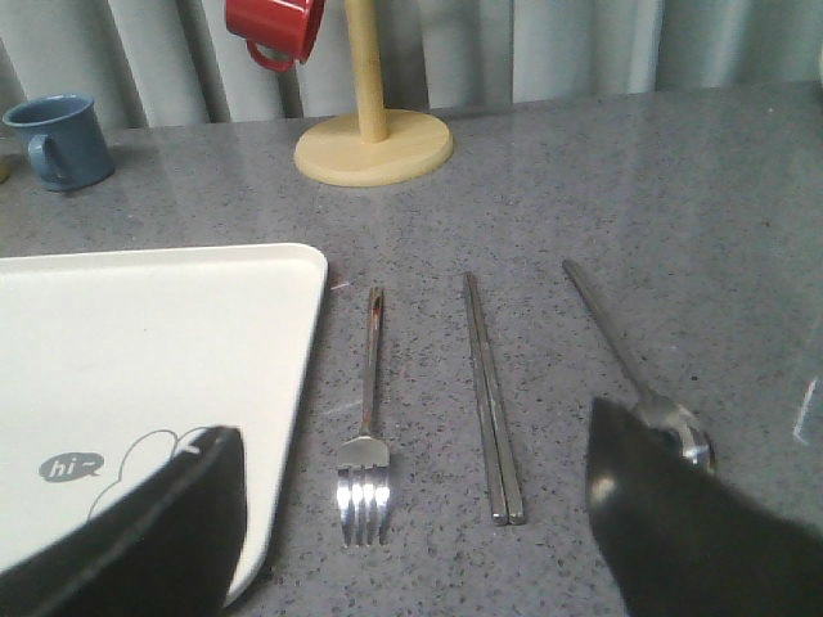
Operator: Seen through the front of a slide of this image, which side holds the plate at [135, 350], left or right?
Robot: Left
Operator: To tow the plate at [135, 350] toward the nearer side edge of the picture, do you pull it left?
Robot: Yes
